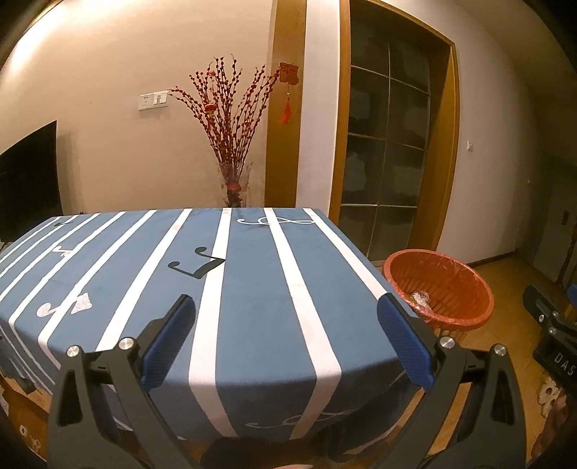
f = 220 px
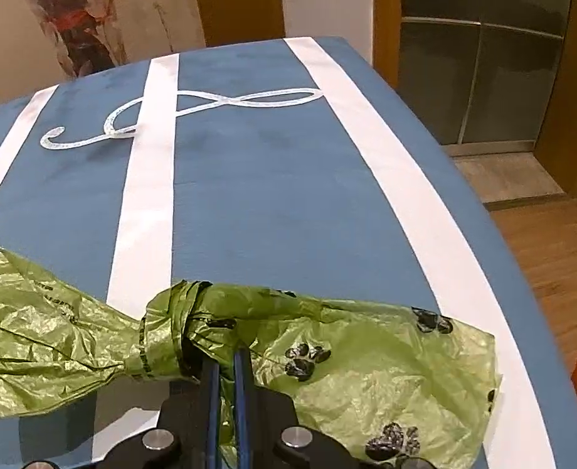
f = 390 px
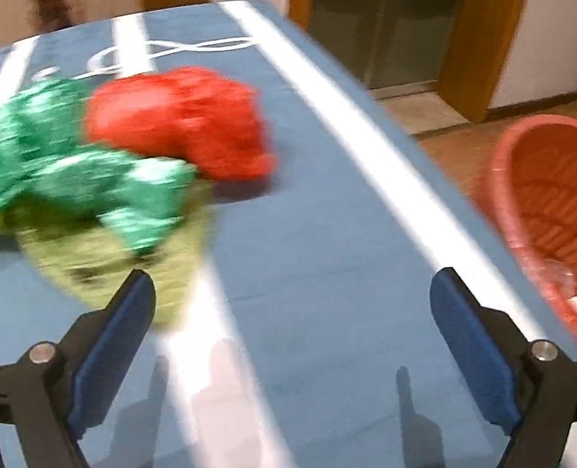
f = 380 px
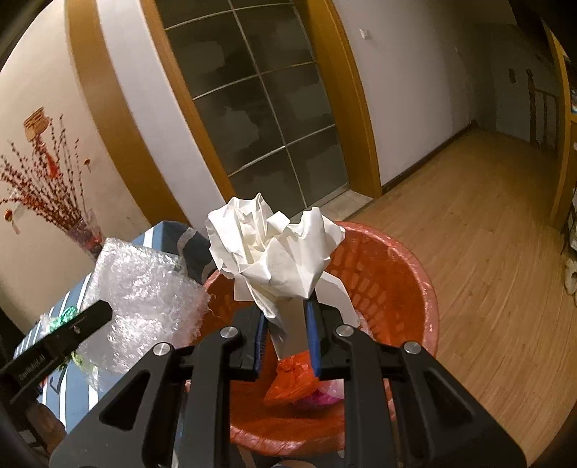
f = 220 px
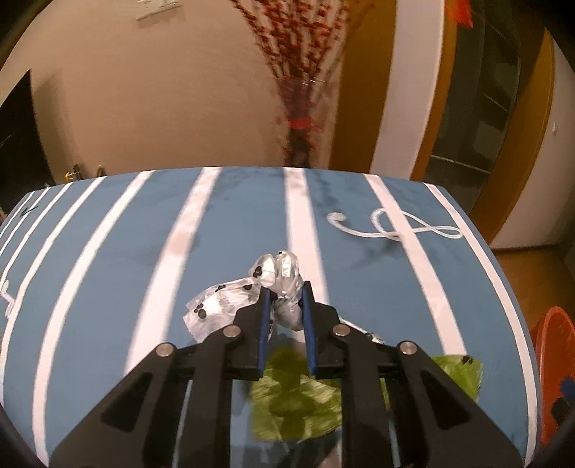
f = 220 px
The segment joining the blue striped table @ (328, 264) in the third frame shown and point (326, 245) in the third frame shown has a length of 1 centimetre.
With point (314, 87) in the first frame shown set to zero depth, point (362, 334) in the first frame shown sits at -68 centimetres.
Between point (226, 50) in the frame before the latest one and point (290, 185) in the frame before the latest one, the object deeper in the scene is point (290, 185) in the frame before the latest one.
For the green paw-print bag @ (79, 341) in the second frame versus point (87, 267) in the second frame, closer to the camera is the green paw-print bag @ (79, 341) in the second frame.
